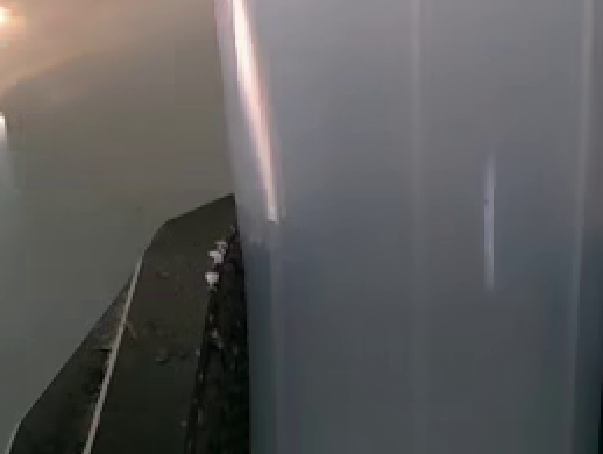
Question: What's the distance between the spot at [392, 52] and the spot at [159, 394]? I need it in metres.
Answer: 0.031

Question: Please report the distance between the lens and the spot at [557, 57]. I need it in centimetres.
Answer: 7.2

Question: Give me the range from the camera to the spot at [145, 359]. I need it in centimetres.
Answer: 6.9

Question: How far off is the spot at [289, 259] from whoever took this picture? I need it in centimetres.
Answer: 7.9

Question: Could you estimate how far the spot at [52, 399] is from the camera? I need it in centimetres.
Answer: 6.8

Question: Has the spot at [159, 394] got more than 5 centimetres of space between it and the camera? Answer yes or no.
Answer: Yes.

